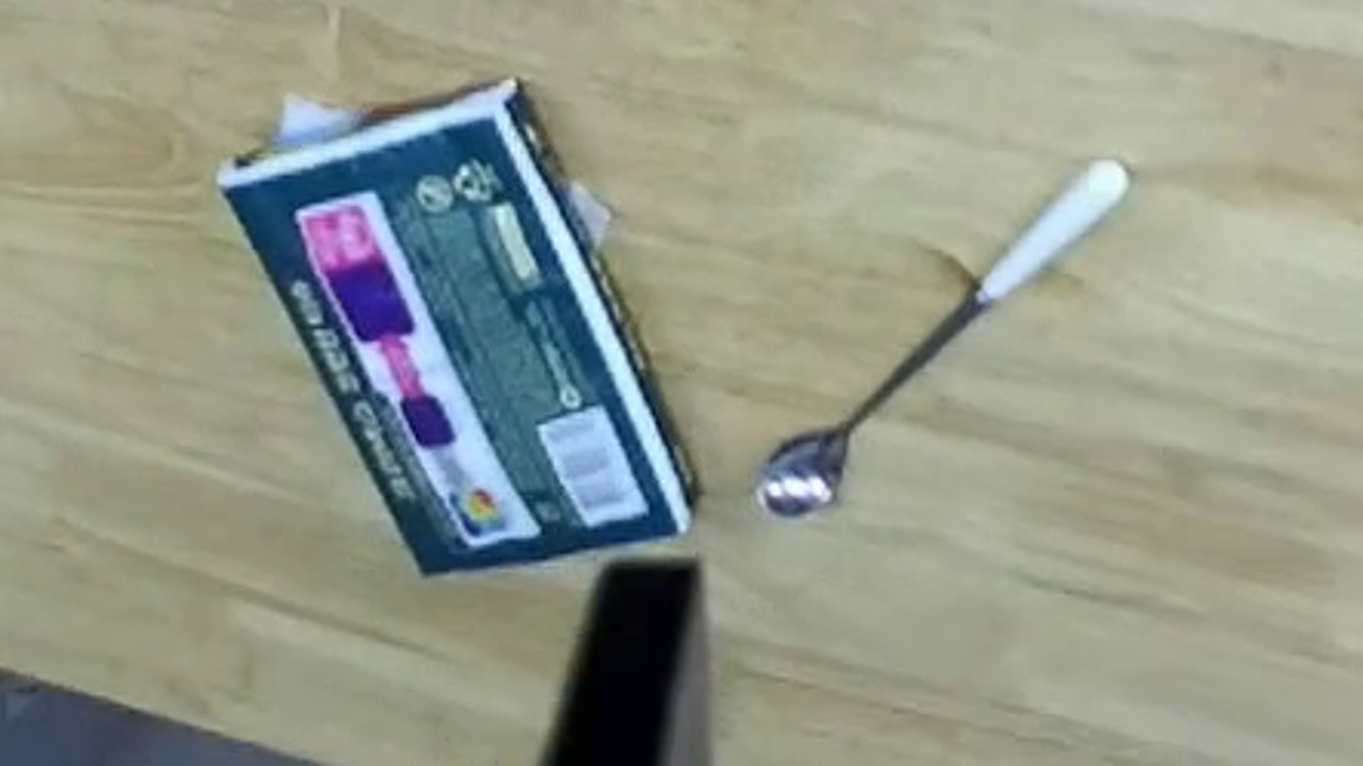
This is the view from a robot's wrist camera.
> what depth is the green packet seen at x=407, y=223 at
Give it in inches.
approximately 28.3 in
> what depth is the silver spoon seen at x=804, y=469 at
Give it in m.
approximately 0.742 m
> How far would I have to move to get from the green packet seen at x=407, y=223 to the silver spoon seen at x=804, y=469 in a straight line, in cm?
approximately 15.0 cm
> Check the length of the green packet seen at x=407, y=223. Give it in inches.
approximately 6.3 in
